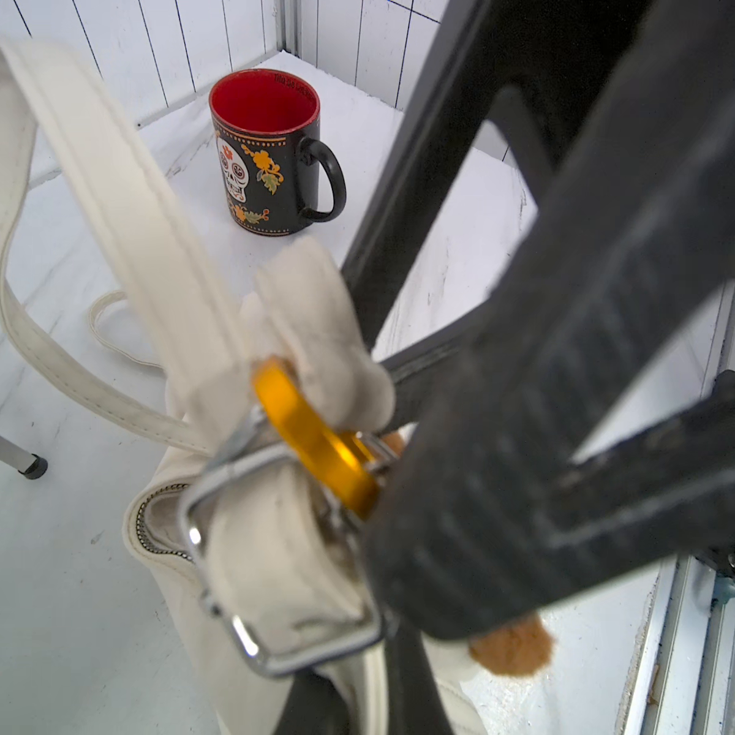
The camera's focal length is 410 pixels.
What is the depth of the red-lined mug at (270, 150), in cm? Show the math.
Actual size ≈ 9.4 cm
Opposite edges: (220, 163), (318, 139)
Size in pixels = √((318 - 220)² + (163 - 139)²) = 101 px
Depth = focal length × actual size / size in pixels = 410 × 9.4 / 101 = 38.2 cm
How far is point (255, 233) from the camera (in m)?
0.44
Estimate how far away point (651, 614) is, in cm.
30.8
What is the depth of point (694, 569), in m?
0.33
